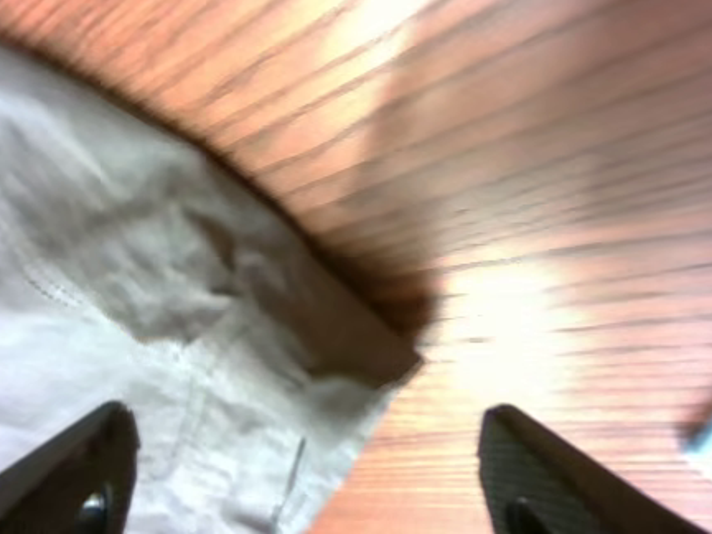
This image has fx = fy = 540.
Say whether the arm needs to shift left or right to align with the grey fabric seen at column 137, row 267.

left

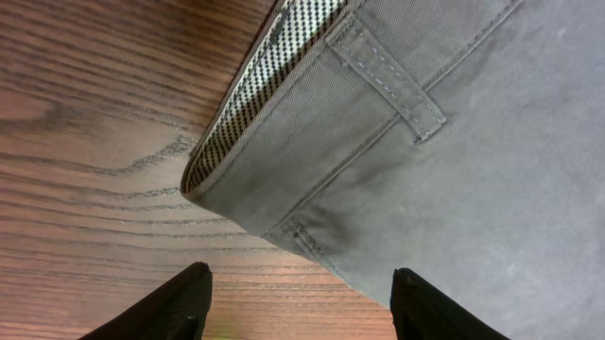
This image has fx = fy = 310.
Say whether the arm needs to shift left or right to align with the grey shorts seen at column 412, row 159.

right

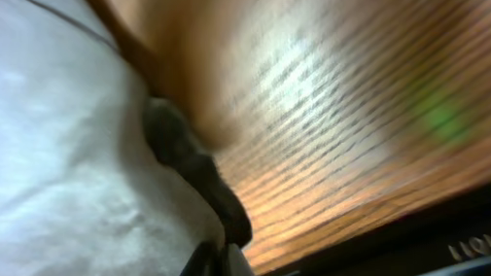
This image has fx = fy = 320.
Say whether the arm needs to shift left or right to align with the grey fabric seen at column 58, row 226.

left

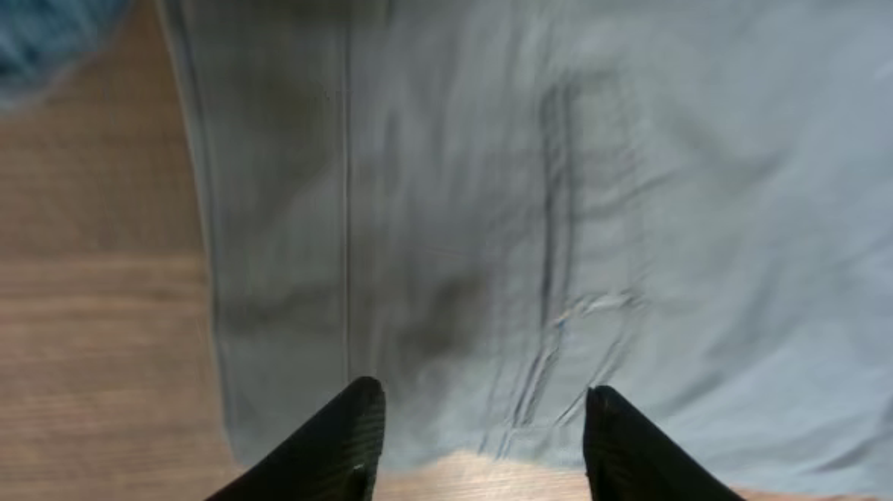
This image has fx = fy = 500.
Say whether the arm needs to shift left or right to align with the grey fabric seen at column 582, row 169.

right

